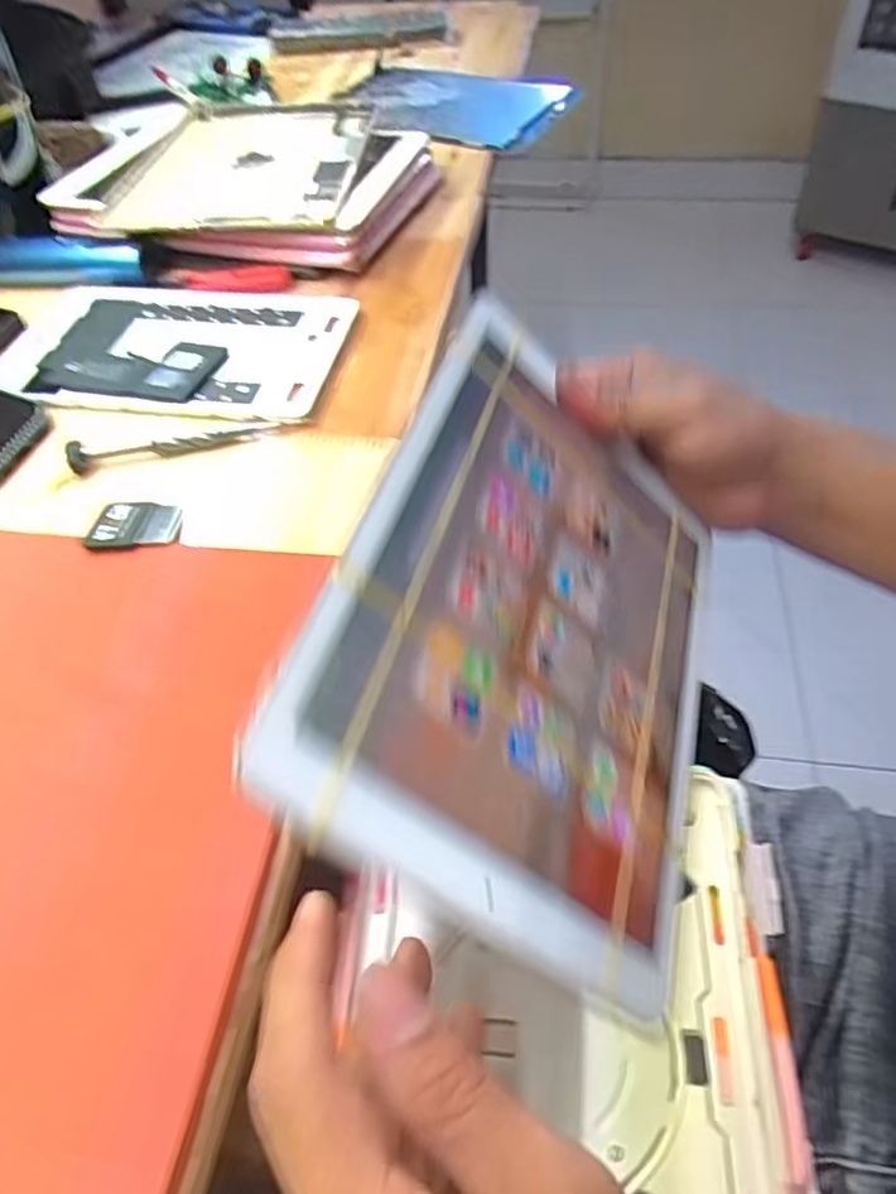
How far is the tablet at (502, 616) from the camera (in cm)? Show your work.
Edge pixels: (548, 356), (297, 830)
Actual span ≈ 19.8 cm
Span in the image = √((548 - 297)² + (830 - 356)²) = 536 px
Focal length ≈ 730 px
Distance from the camera = focal length · actual span / span in the image = 730 · 19.8 / 536 = 27.0 cm
